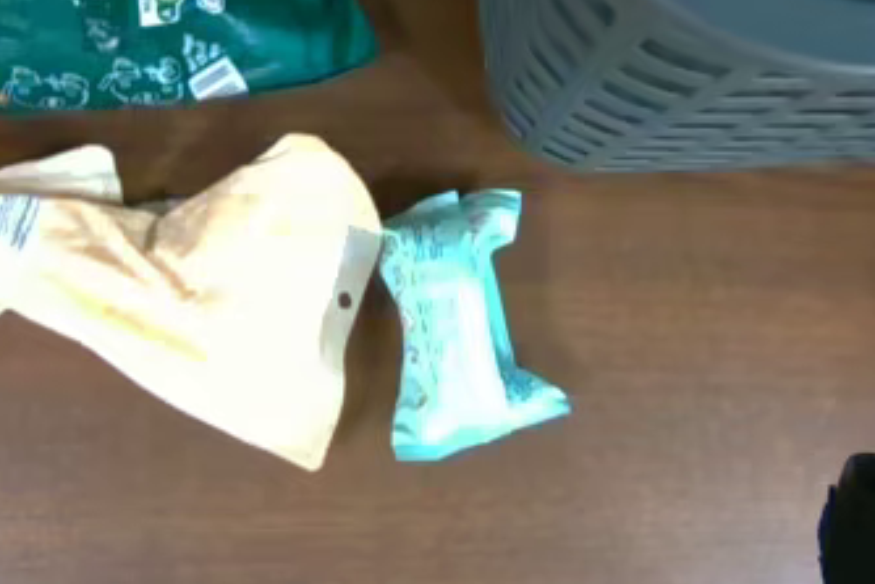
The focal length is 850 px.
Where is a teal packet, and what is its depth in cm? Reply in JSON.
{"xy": [472, 399], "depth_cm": 37.7}
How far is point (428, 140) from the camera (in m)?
0.440
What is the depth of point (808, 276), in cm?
44.6
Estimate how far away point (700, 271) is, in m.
0.441
